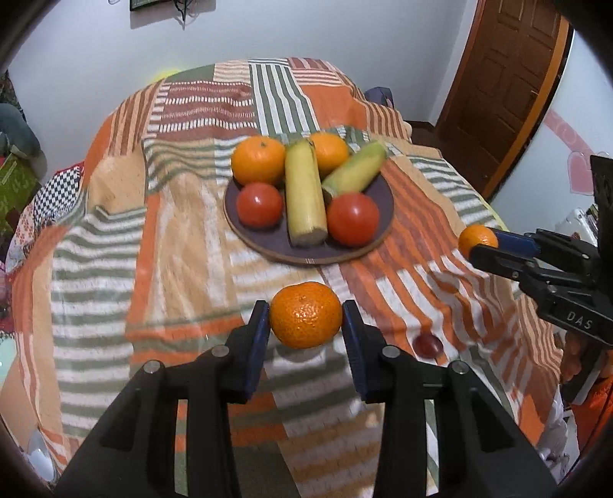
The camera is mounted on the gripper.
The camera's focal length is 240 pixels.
From the viewpoint of this shot, is the tangerine seen at <305, 315> under 0.072 m away?
no
does the small dark red fruit seen at <429, 344> exceed 0.1 m in distance from the camera
yes
Given the surface at <298, 251> and the surface at <156, 214>, return the one farther from the camera.
Comparing how far the surface at <298, 251> and the surface at <156, 214> are from the camera, the farther is the surface at <156, 214>.
What distance separates the patchwork striped cloth seen at <184, 230> from the camera (metres)?
Looking through the camera, the patchwork striped cloth seen at <184, 230> is about 0.228 m away.
How much distance lies between the tangerine seen at <305, 315> and the patchwork striped cloth seen at <184, 230>, point to point (metres)?
From the tangerine seen at <305, 315> to the patchwork striped cloth seen at <184, 230> it is 0.188 m.
